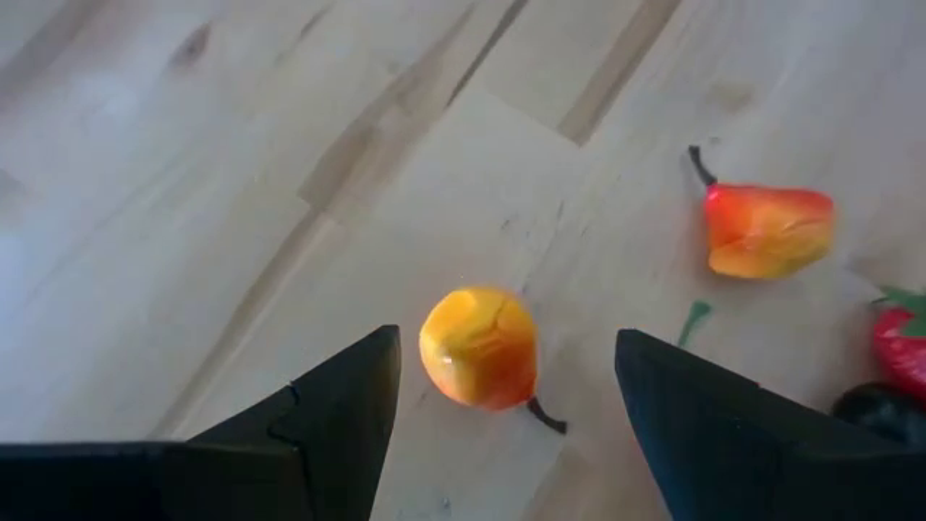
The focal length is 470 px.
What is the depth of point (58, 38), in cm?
15.6
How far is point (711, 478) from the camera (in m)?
0.072
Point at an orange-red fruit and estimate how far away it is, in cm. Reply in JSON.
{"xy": [766, 229], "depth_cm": 11.9}
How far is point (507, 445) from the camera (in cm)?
13.4
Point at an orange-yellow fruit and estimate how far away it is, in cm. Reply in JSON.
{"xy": [481, 348], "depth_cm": 11.5}
